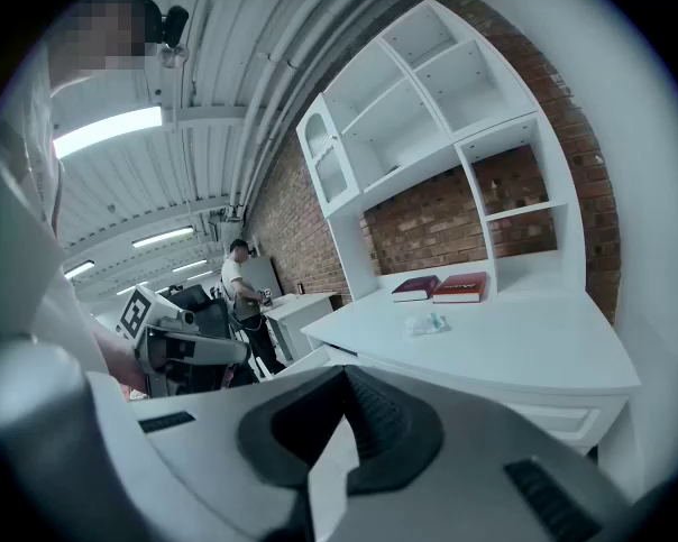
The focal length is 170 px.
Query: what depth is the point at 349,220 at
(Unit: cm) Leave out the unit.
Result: 104.9
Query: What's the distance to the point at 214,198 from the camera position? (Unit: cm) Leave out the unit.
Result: 278.6
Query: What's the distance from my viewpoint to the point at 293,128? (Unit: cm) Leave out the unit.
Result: 148.5
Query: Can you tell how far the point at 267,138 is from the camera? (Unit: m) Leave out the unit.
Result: 1.585
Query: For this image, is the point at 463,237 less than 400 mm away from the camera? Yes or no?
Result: no
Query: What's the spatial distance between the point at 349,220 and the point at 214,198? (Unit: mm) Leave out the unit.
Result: 3223
